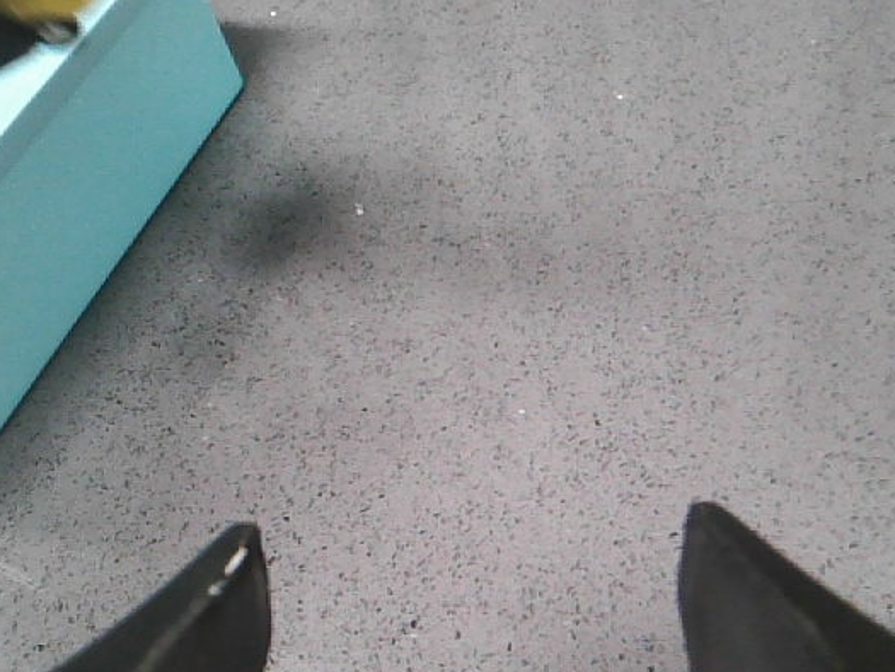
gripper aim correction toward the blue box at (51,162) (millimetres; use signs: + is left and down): (200, -12)
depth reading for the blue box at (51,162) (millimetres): 400
